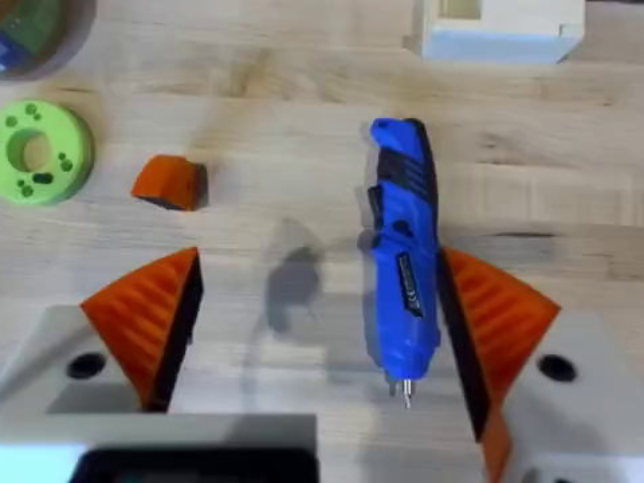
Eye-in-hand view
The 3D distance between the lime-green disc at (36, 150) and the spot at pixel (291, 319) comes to 26.3 centimeters.
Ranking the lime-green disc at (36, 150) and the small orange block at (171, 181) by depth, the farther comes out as the lime-green disc.
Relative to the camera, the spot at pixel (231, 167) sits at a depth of 41.7 centimeters.
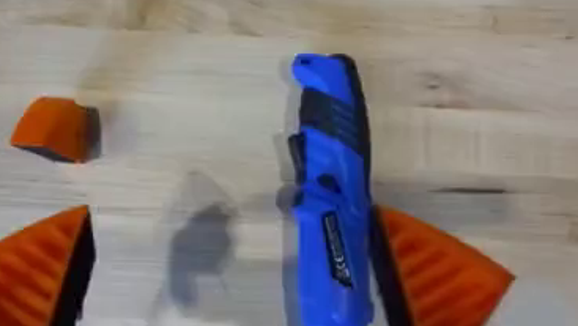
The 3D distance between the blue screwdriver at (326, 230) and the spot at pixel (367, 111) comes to 8.9 centimeters.
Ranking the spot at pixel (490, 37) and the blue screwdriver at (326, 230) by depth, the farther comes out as the spot at pixel (490, 37).
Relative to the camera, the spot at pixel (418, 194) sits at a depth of 42.5 centimeters.
